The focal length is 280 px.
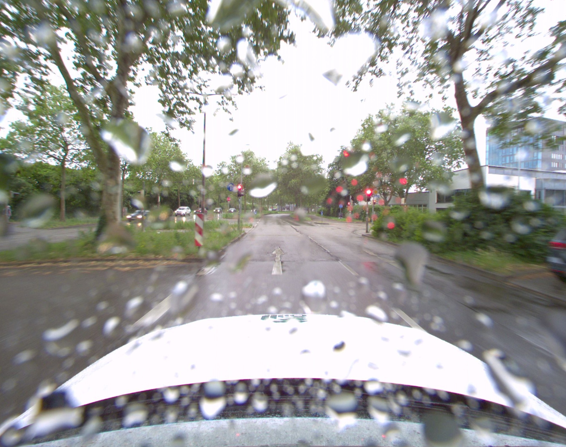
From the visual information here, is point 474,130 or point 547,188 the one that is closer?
point 474,130

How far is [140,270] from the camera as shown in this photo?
7196 millimetres

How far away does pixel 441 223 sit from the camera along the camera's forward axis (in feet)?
34.4

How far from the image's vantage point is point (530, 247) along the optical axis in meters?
8.18

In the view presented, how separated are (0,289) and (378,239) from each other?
1442 cm

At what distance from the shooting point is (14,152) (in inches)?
812

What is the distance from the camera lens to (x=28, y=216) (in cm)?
2805

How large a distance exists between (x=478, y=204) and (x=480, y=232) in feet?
3.20

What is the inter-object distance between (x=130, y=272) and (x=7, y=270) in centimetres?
345

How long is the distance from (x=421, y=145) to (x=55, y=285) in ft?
149

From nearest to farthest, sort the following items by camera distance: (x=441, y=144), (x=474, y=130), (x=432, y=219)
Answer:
(x=474, y=130)
(x=432, y=219)
(x=441, y=144)

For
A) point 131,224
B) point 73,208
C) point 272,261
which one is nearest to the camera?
point 272,261

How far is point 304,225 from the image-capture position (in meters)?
27.2

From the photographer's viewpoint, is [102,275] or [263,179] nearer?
[102,275]

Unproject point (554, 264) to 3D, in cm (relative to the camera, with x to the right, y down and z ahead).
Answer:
(561, 82, 590)

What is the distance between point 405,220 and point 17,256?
1482cm

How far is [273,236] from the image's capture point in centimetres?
1559

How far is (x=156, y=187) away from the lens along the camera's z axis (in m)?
49.9

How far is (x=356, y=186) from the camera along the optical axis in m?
50.0

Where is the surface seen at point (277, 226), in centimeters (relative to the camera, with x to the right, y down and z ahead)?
(-49, 24, 2385)

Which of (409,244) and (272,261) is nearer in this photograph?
(272,261)

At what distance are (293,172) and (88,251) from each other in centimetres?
4427

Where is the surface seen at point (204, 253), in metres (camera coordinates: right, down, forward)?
(-2.44, 0.90, 8.67)
